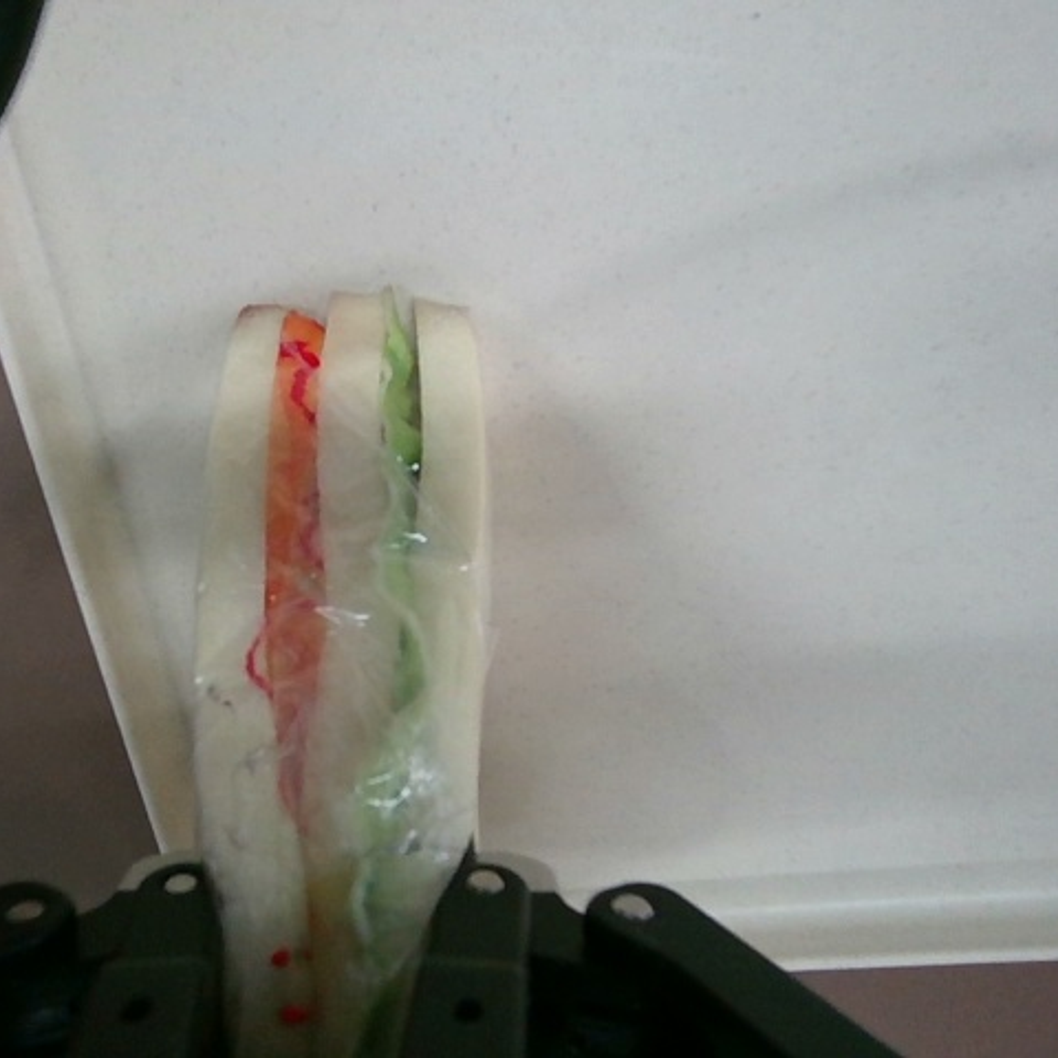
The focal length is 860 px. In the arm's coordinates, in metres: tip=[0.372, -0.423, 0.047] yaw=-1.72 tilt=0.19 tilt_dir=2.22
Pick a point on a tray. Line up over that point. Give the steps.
Tray: pixel (768, 441)
Where the gripper would land: (393, 700)
Gap right in the picture ≈ 0.080 m
Gap up in the picture ≈ 0.065 m
Picture right, in the arm's axes = (cos(yaw), sin(yaw)) = (cos(-1.72), sin(-1.72)) = (-0.149, -0.989)
Picture up, in the arm's axes = (-sin(yaw), cos(yaw)) = (0.989, -0.149)
Move = gap right × picture right + gap up × picture up = 0.080 × (-0.149, -0.989) + 0.065 × (0.989, -0.149) = (0.052, -0.089) m
Goal = tip + move = (0.372, -0.423) + (0.052, -0.089) = (0.424, -0.512) m
Distance to move = √(0.052² + (-0.089)²) = 0.103 m
Lined up before the move (within 0.02 m)? 0.103 ≥ 0.02, so no
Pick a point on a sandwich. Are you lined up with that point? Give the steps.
Sandwich: pixel (338, 664)
Where the gripper would land: (393, 700)
Gap right in the picture ≈ 0.007 m (measured parallel to the ground, though from here the point appears left of the landing spot)
Gap up in the picture ≈ 0.050 m
Picture right, in the arm's axes = (cos(yaw), sin(yaw)) = (cos(-1.72), sin(-1.72)) = (-0.149, -0.989)
Picture up, in the arm's axes = (-sin(yaw), cos(yaw)) = (0.989, -0.149)
Move = gap right × picture right + gap up × picture up = 0.007 × (-0.149, -0.989) + 0.050 × (0.989, -0.149) = (0.048, -0.014) m
Goal = tip + move = (0.372, -0.423) + (0.048, -0.014) = (0.420, -0.437) m
Distance to move = √(0.048² + (-0.014)²) = 0.050 m
Lined up (within 0.02 m)? 0.050 ≥ 0.02, so no
